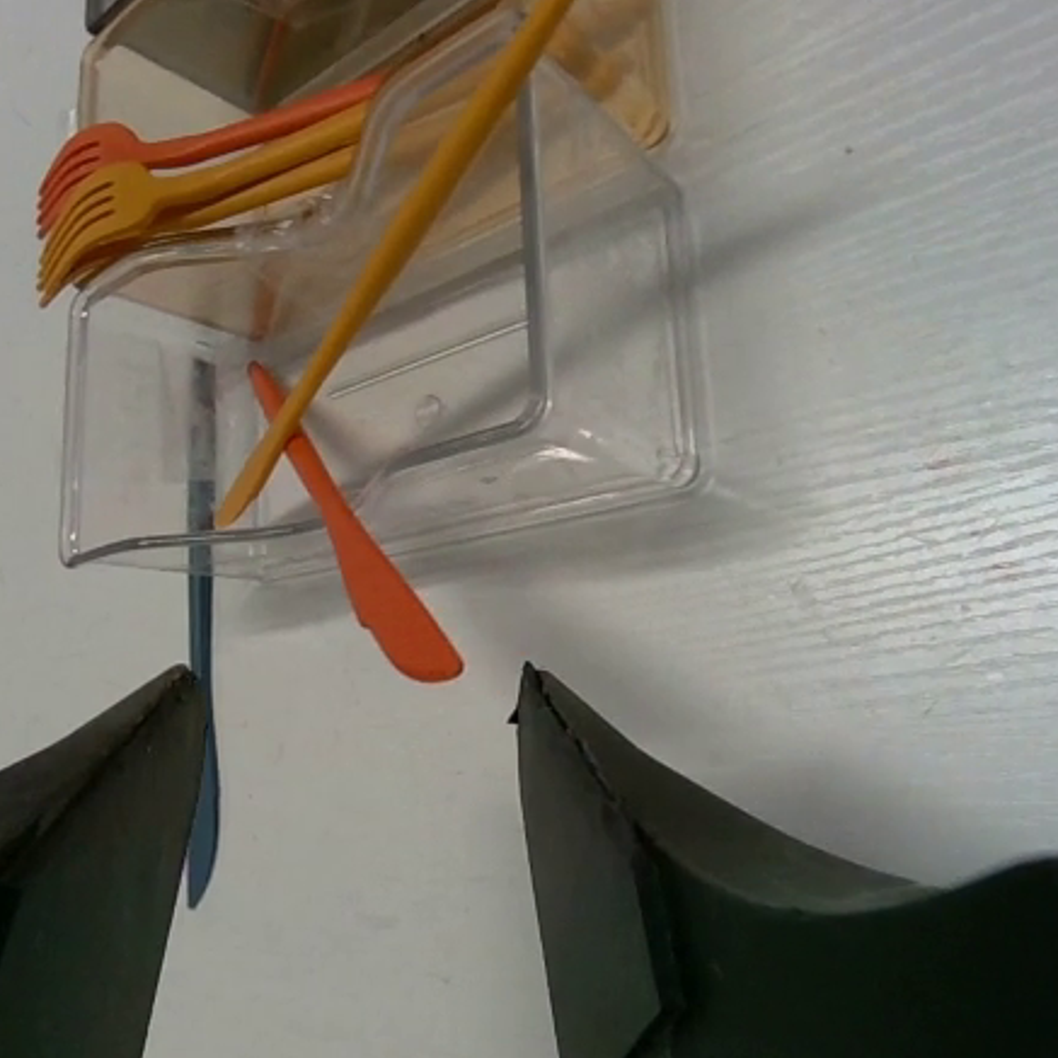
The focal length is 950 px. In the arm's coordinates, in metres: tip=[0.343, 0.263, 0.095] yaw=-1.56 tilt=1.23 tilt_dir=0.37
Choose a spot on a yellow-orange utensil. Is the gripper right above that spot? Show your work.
Yellow-orange utensil: at (509, 71)
Going straight down, the gripper lands at: (434, 699)
Error right in the image ≈ 0.022 m
Error up in the image ≈ 0.108 m
Image right, in the arm's axes = (cos(yaw), sin(yaw)) = (cos(-1.56), sin(-1.56)) = (0.011, -1.000)
Image up, in the arm's axes = (-sin(yaw), cos(yaw)) = (1.000, 0.011)
Move = error right × image right + error up × image up = 0.022 × (0.011, -1.000) + 0.108 × (1.000, 0.011) = (0.108, -0.021) m
Goal = tip + move = (0.343, 0.263) + (0.108, -0.021) = (0.451, 0.242) m
Distance to move = √(0.108² + (-0.021)²) = 0.110 m
Lined up (within 0.02 m)? 0.110 ≥ 0.02, so no
